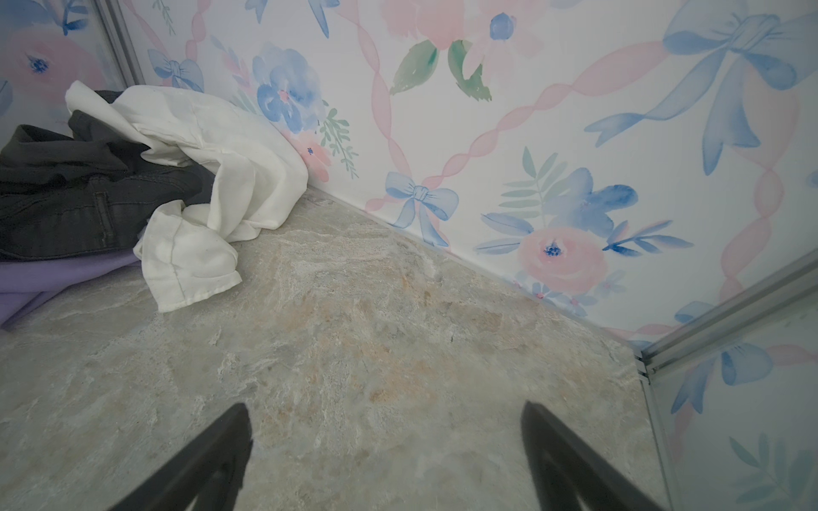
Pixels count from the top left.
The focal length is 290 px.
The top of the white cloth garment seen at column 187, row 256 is 0.147 m above the work surface.
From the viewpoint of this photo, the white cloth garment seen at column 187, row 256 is 0.352 m away.
